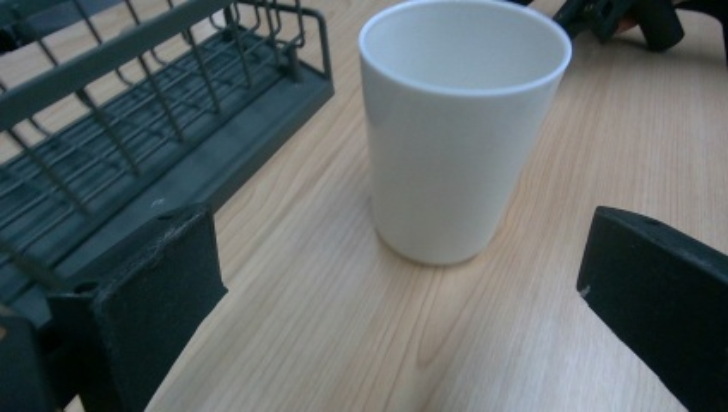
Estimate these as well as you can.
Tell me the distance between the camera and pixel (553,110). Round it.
27 cm

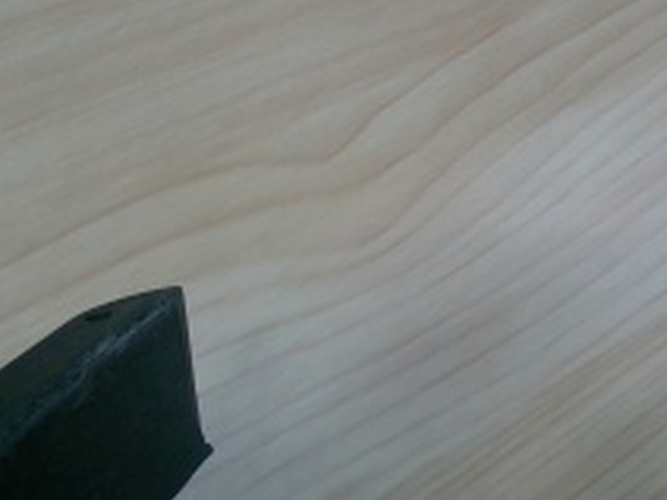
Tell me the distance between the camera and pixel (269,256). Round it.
15 cm

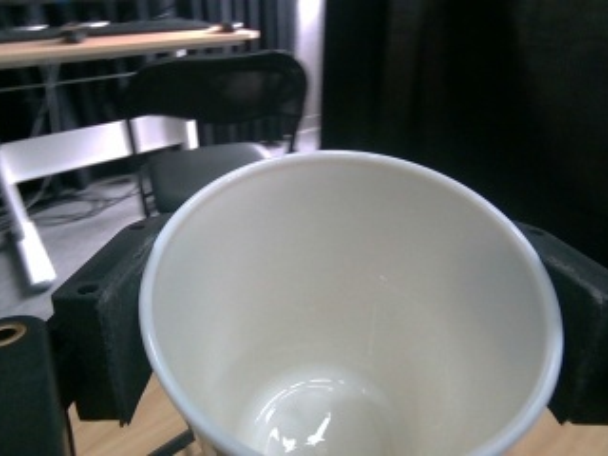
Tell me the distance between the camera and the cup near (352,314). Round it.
11 cm

